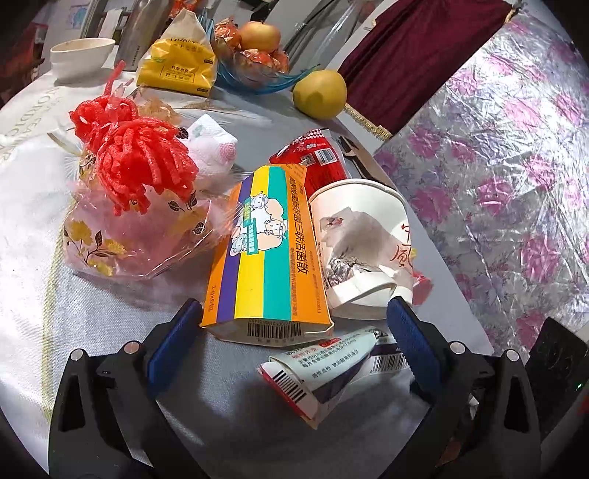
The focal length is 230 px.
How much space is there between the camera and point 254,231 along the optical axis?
11.5cm

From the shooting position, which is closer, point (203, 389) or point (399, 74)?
point (203, 389)

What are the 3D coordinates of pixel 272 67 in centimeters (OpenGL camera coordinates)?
(-4.3, 30.1, -32.2)

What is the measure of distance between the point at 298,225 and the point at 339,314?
6.1 cm

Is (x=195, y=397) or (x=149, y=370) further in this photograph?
(x=195, y=397)

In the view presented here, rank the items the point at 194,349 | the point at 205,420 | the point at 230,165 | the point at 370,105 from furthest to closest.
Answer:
the point at 370,105
the point at 230,165
the point at 194,349
the point at 205,420

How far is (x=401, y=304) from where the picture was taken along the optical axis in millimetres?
98

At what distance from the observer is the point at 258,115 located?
33.2 centimetres

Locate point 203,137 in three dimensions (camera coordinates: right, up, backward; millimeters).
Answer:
(-77, 82, -165)

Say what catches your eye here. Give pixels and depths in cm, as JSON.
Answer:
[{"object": "striped orange cardboard box", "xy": [267, 254], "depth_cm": 10.6}]

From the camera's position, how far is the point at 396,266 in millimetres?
138

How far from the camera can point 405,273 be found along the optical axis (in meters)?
0.136

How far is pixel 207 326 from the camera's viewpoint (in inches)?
3.88

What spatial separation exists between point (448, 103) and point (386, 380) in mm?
741

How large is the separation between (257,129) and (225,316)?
0.278 m

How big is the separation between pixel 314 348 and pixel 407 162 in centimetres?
68.2

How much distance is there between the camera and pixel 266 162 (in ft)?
0.819

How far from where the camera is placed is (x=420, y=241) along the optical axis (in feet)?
1.249
